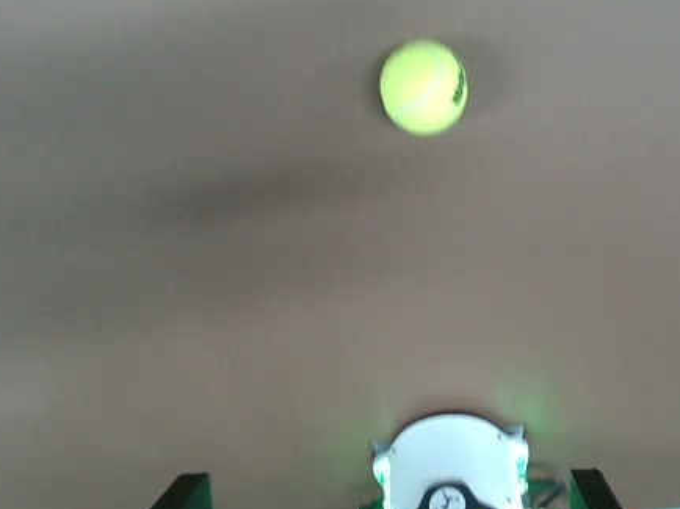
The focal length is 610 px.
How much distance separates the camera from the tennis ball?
Depth: 443 millimetres.

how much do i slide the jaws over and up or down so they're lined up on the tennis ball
Move 7 millimetres to the right and 157 millimetres up to align with the tennis ball.

